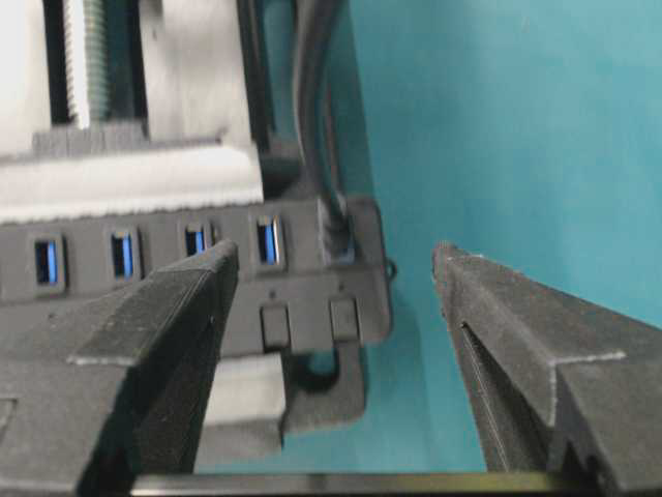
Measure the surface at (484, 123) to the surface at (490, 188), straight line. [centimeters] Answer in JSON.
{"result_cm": 2.7}
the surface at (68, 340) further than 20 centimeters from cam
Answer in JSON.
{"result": false}
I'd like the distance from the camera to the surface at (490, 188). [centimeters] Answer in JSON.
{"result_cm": 26.6}
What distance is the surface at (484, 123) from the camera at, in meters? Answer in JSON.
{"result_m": 0.269}
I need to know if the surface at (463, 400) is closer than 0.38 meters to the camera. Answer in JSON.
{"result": true}
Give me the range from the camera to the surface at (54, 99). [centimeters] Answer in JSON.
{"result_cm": 22.6}
